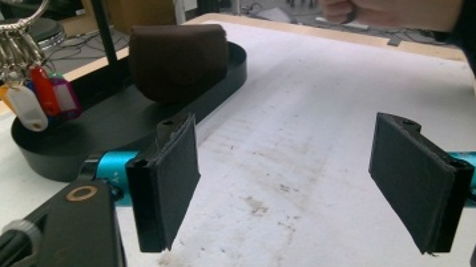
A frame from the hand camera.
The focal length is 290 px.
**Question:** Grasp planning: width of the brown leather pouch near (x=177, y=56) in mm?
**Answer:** about 108 millimeters

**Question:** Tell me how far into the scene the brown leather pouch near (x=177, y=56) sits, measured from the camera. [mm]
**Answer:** about 316 millimeters

